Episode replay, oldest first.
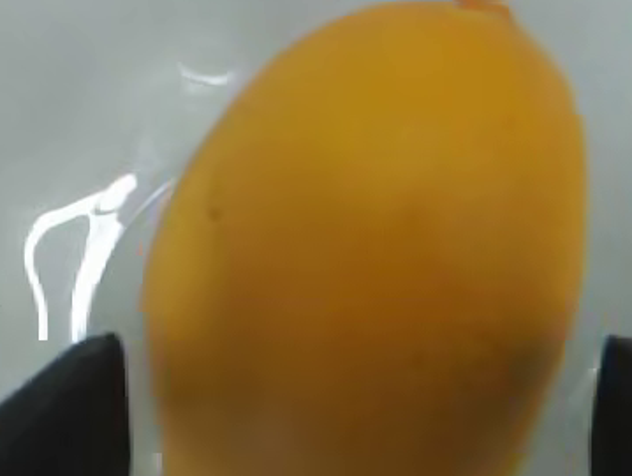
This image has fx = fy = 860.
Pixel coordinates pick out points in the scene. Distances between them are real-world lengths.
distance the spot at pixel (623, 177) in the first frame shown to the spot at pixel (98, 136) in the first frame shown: 10.6 centimeters.
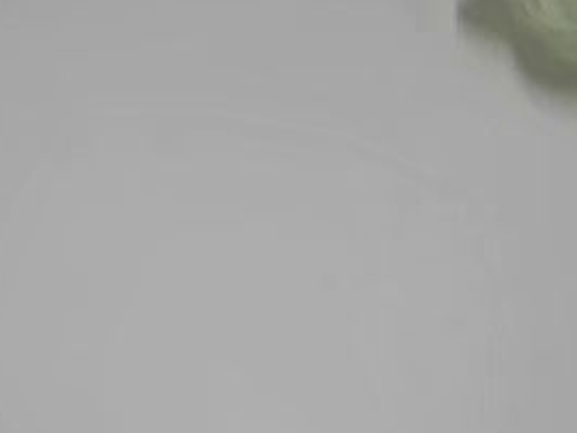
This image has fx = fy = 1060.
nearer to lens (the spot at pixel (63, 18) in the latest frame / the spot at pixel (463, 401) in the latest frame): The spot at pixel (463, 401) in the latest frame.
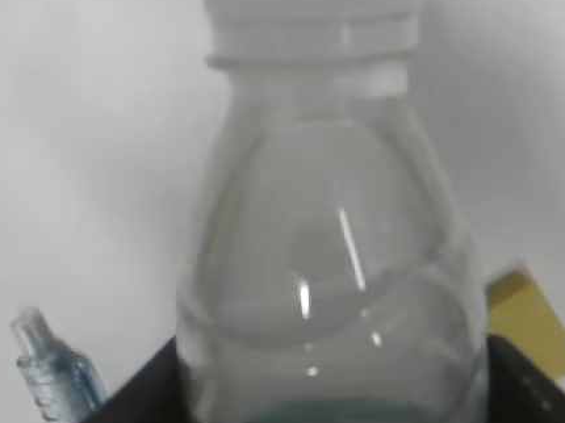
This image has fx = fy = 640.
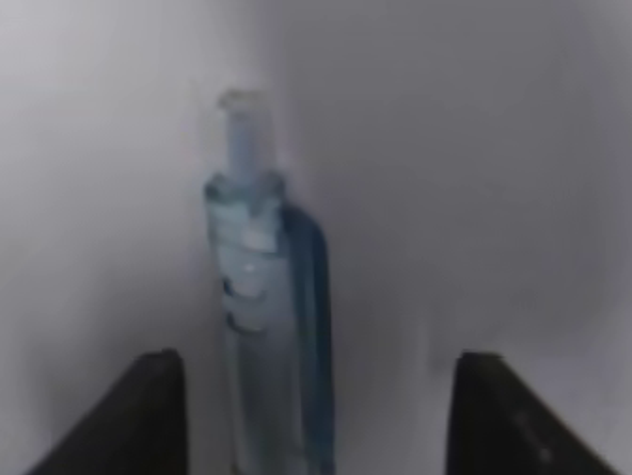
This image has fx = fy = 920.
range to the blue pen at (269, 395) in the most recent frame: 12.6 centimeters.
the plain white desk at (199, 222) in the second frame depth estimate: 48.5 centimeters.
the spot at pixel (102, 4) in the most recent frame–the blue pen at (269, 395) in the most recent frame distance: 5.5 centimeters.
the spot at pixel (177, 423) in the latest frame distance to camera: 11.1 centimeters.
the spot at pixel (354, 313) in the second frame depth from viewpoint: 44.4 centimeters.
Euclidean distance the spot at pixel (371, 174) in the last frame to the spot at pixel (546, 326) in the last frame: 3.5 centimeters.
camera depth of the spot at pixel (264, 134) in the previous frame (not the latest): 17.7 centimeters.
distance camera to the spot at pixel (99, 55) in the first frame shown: 16.6 centimeters.
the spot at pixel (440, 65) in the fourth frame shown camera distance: 11.8 centimeters.
